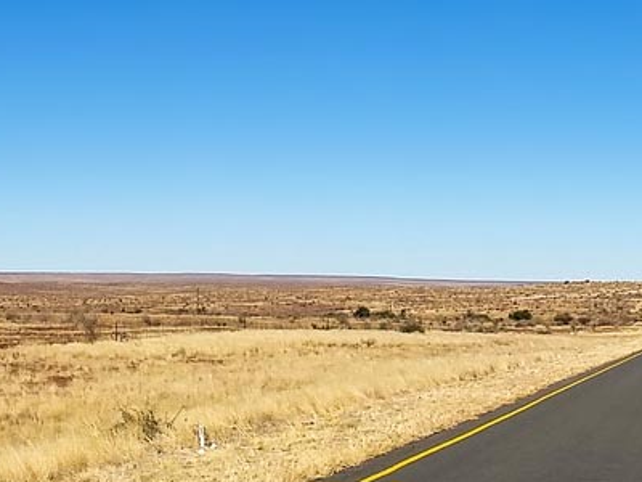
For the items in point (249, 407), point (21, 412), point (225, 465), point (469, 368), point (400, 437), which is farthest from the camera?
point (469, 368)

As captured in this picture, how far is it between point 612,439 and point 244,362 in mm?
29338

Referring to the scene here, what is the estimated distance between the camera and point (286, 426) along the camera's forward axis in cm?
2035

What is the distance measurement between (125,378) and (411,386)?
12.2 metres

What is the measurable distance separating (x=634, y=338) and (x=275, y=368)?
3762 centimetres

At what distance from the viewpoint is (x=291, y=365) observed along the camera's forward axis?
145ft

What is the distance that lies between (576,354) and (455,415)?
1089 inches

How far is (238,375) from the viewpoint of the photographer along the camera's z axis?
3918 centimetres

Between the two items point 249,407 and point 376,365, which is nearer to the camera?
point 249,407

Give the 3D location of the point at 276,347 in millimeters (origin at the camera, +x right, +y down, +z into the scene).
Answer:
(-2014, 4831, 54369)

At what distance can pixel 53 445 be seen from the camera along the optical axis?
17.1 metres

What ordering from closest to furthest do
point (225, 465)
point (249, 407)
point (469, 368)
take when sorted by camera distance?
point (225, 465), point (249, 407), point (469, 368)

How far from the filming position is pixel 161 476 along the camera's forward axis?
14562 millimetres

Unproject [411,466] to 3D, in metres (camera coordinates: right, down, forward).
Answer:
(1.12, 2.80, 15.01)

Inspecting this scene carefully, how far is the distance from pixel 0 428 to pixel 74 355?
21.0 meters

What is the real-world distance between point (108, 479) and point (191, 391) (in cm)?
1928

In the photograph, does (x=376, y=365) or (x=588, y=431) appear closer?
(x=588, y=431)

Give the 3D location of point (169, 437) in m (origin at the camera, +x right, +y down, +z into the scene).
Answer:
(-2.32, 3.00, 18.28)

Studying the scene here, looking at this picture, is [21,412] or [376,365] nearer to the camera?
[21,412]

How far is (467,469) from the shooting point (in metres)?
14.7

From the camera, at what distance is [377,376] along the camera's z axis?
3289 centimetres

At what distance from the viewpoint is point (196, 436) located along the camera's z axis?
1847 centimetres

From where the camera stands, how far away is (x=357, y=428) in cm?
1971
